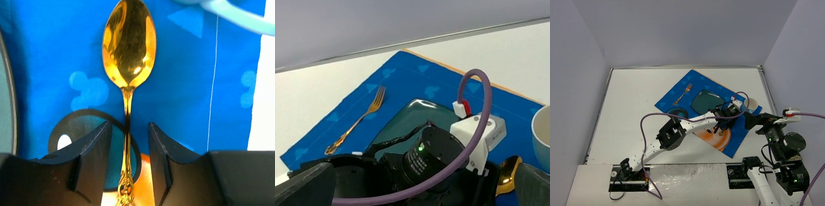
[request] How much greater is the camera distance to the surface at column 486, row 31 than to the surface at column 313, row 190?
[reply] Around 25.6 inches
[request] At what distance from the camera does the surface at column 467, row 41 appear?
[reply] Around 30.0 inches
[request] depth from camera for the surface at column 399, row 21
[reply] Around 32.1 inches
[request] Work out how far the surface at column 443, row 20 is from the camera's viewpoint.
[reply] Around 31.2 inches
[request] camera to the surface at column 328, row 96 distance pls
[reply] Around 31.4 inches
[request] camera to the surface at column 435, row 68 distance pls
[reply] Around 28.7 inches
[request] Determine the distance from the surface at column 486, row 31 to the surface at column 435, row 68.
[reply] Around 6.8 inches
[request] Find the distance between the surface at column 399, row 21 and the surface at column 443, row 20.
[reply] Around 4.6 inches
